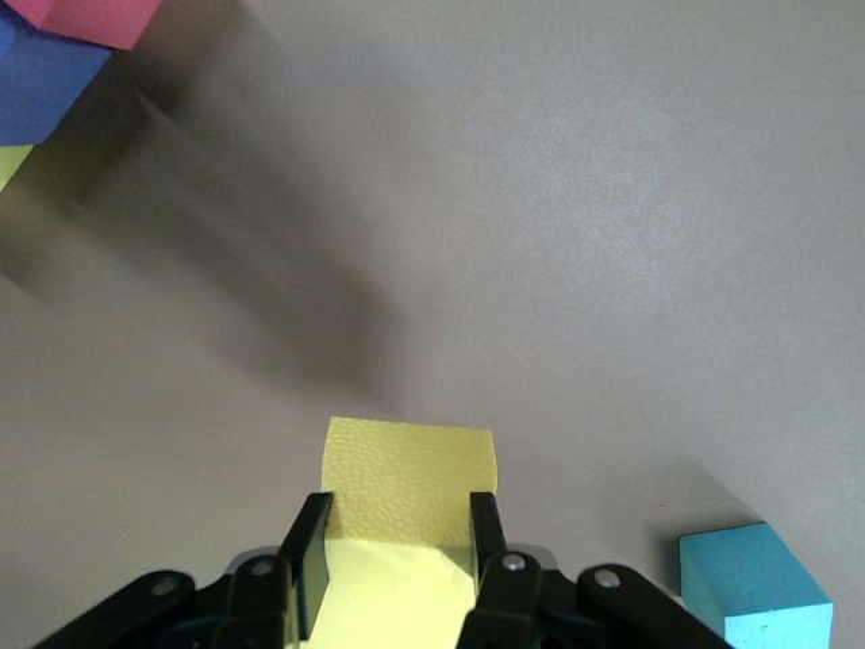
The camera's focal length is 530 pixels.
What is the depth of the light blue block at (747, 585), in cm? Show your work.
Actual size ≈ 8.0 cm
Edges: (680, 585), (818, 585)
Size in pixels = 818 - 680 = 138 px
Depth = focal length · actual size / size in pixels = 530 · 8.0 / 138 = 30.7 cm
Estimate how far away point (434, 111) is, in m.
0.25
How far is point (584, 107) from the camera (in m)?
0.25
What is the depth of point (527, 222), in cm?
26.6
